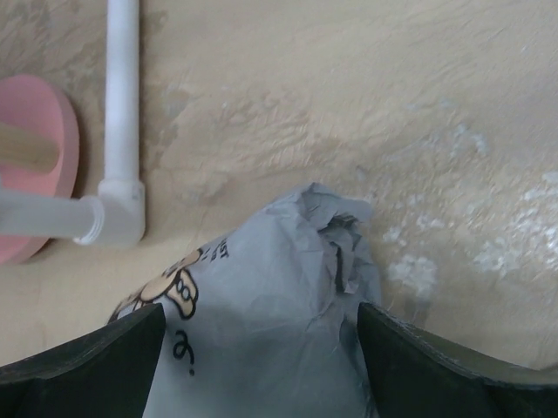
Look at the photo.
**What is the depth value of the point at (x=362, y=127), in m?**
0.230 m.

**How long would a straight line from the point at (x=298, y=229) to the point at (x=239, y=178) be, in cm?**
Approximately 14.4 cm.

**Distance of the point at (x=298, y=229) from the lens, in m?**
Maybe 0.123 m.

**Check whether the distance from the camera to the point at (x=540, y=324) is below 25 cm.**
yep

